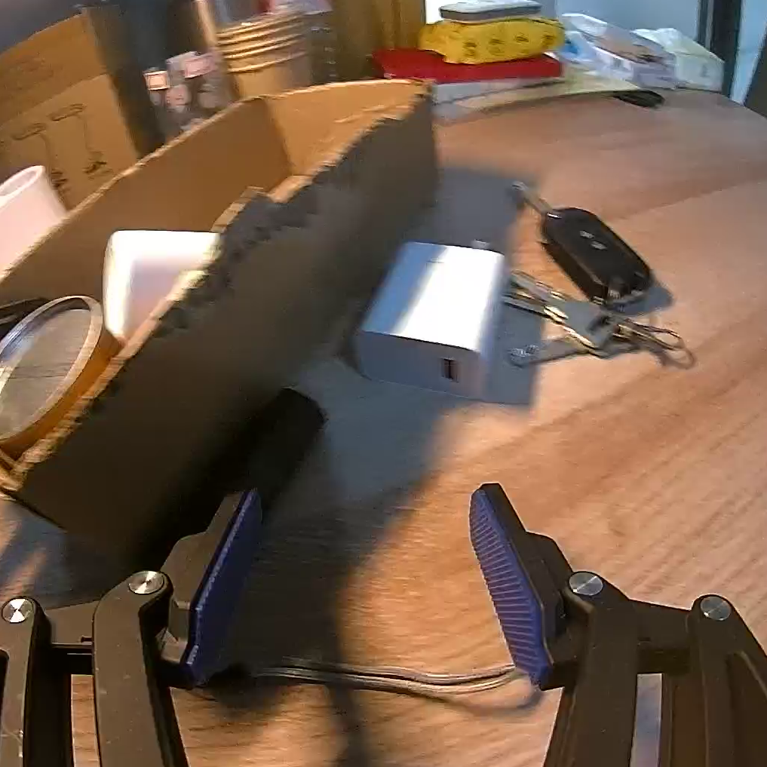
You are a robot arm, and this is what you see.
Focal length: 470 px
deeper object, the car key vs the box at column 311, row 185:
the car key
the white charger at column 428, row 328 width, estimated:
4.5 cm
